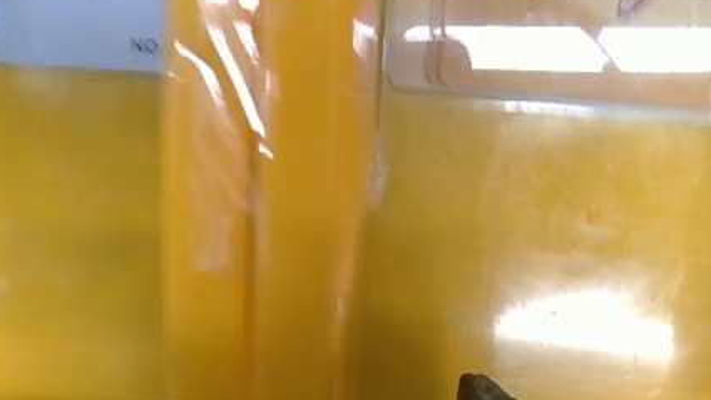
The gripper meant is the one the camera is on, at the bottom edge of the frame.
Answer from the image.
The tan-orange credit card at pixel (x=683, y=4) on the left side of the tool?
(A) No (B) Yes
(A) No

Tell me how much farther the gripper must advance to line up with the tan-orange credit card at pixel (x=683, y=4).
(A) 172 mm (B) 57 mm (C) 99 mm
(B) 57 mm

